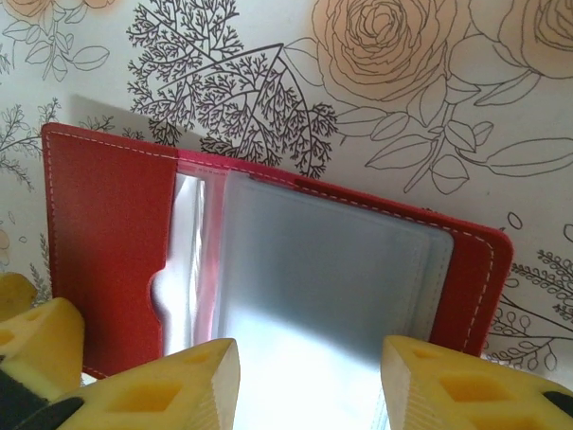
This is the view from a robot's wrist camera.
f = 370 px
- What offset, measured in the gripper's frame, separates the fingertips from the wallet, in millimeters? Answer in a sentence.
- 42 millimeters to the left, 8 millimeters up and 38 millimeters forward to get there.
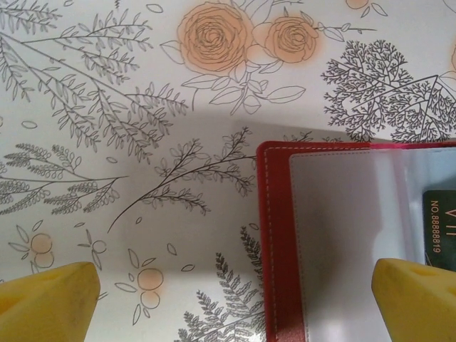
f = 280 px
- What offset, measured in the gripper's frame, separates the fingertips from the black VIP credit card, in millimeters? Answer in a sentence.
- 97 millimeters to the right, 2 millimeters up and 42 millimeters forward to get there.
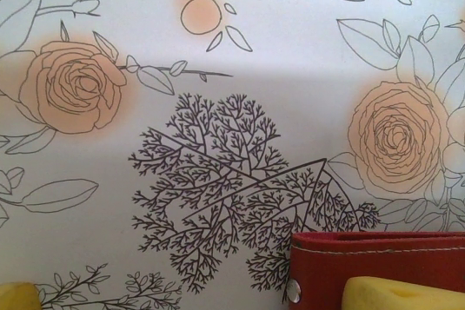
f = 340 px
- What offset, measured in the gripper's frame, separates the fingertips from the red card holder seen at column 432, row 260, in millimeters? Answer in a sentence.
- 68 millimeters to the right, 4 millimeters up and 8 millimeters forward to get there.
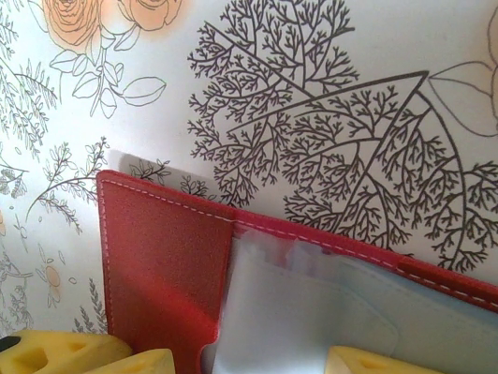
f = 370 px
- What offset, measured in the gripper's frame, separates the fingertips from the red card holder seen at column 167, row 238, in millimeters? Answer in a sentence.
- 27 millimeters to the left, 18 millimeters up and 35 millimeters forward to get there.
